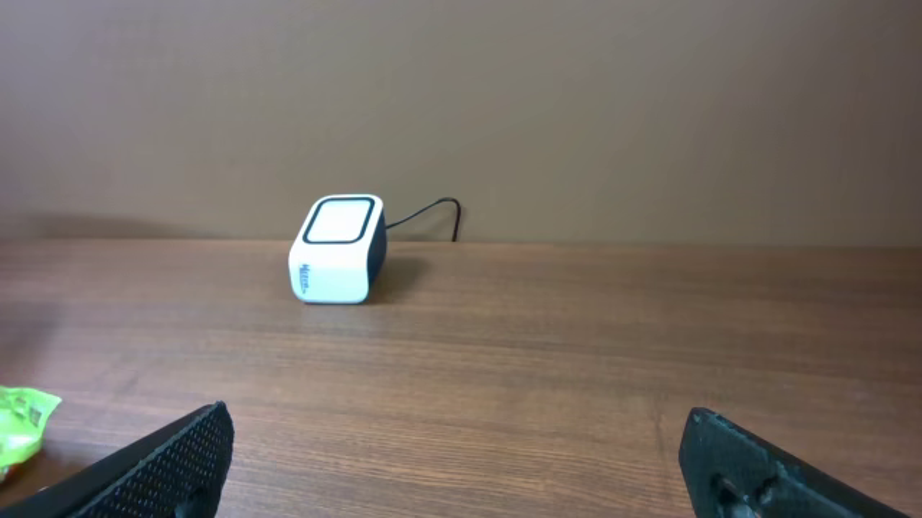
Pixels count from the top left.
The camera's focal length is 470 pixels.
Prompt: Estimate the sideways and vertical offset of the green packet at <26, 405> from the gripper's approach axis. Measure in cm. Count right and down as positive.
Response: [-29.6, 15.3]

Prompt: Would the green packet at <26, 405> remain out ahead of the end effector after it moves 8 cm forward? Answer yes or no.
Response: yes

